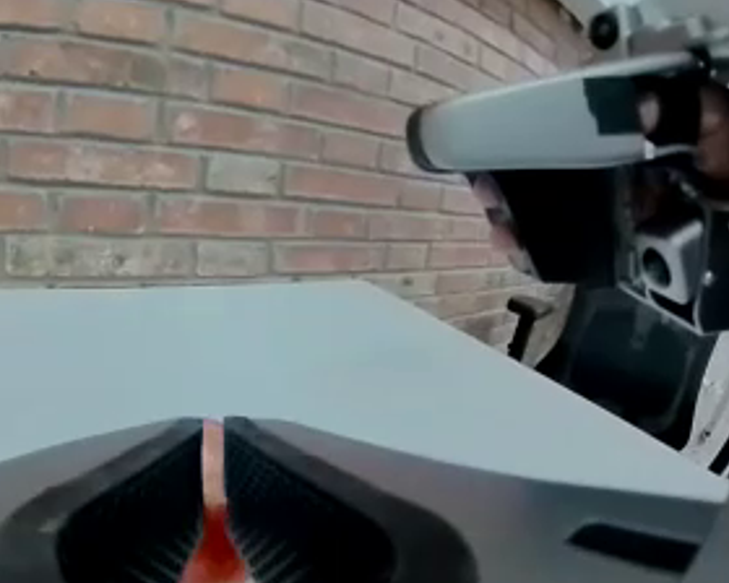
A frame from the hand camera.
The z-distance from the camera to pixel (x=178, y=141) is 40 centimeters.
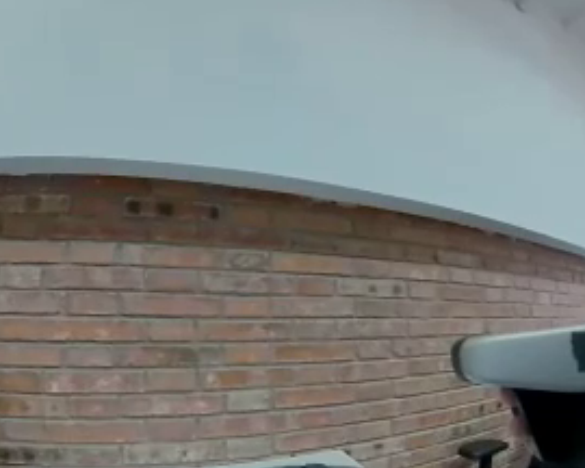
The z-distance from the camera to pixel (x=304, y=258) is 83 centimeters.
